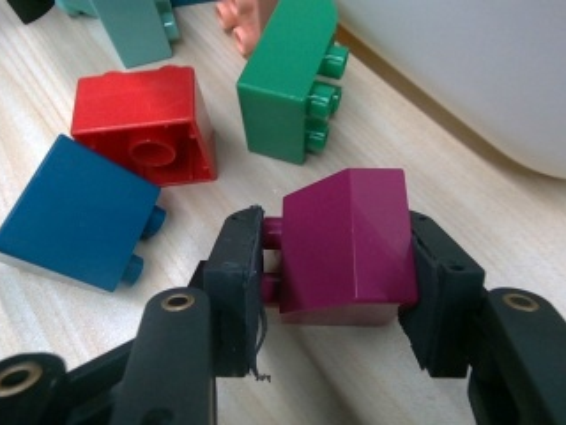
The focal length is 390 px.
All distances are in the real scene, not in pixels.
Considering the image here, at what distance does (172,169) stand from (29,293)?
0.180 feet

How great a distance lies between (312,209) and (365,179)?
0.014 meters

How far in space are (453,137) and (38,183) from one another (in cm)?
12.5

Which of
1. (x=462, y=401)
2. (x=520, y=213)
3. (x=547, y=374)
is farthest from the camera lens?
(x=520, y=213)

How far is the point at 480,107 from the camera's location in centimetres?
11.1

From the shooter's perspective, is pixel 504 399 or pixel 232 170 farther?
pixel 232 170

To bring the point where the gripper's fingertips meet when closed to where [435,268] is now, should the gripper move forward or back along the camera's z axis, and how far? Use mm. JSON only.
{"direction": "back", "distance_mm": 44}

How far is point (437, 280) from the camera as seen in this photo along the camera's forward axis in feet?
0.220

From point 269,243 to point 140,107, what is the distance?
4.9cm

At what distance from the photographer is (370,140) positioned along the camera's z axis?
0.132m

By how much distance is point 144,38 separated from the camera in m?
0.139

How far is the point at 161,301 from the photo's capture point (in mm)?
67

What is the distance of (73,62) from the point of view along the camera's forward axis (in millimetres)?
150

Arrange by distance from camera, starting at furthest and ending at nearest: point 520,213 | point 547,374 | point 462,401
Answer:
point 520,213 > point 462,401 > point 547,374

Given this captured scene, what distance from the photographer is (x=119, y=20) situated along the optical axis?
13.0 cm

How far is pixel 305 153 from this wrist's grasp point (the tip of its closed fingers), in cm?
3.0

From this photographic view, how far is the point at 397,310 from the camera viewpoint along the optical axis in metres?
0.076

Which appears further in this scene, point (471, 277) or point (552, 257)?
point (552, 257)

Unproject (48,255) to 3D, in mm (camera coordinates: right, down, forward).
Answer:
(-55, 10, 90)

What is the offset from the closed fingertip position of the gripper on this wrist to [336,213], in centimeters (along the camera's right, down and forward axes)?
(0.0, -0.8, -3.5)

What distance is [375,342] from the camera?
105mm

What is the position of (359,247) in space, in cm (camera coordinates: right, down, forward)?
(1.5, 0.6, 7.2)

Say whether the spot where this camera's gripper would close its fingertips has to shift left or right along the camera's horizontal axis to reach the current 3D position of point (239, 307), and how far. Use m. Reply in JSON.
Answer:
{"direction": "left", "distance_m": 0.019}

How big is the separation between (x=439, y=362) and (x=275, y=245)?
43mm

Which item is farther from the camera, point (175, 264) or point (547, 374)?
point (175, 264)

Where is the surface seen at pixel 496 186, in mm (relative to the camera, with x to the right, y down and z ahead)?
(70, -8, 123)
